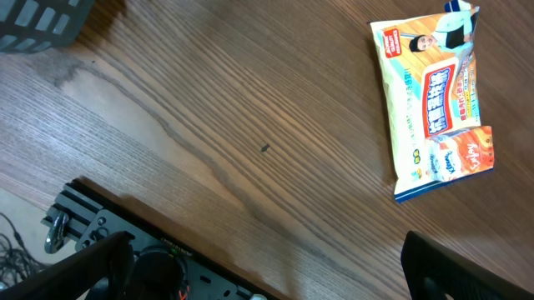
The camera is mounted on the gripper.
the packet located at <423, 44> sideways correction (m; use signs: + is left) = -0.166
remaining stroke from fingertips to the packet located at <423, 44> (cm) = 23.7
